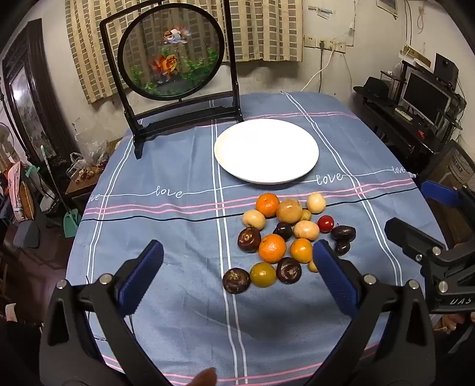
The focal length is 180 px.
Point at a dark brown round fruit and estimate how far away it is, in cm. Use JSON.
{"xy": [249, 236], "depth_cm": 29.3}
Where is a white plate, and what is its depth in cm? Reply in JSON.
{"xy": [269, 152], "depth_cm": 45.6}
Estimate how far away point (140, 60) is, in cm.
35.7
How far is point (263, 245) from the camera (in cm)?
26.9
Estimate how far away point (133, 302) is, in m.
0.06
